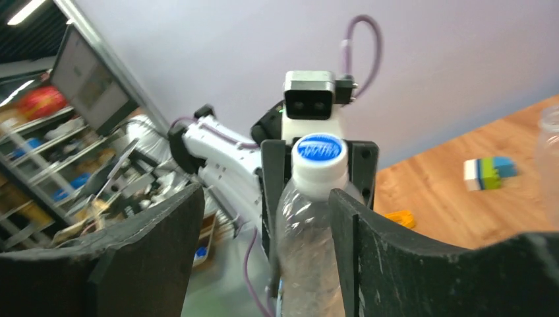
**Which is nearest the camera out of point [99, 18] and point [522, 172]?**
point [522, 172]

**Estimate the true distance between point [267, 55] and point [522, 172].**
60.3 cm

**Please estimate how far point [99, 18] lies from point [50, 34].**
389.9 cm

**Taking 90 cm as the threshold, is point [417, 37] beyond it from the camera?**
no

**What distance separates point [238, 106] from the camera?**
77.5 cm

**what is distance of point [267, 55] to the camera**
71.5 cm

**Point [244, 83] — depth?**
74.9 cm

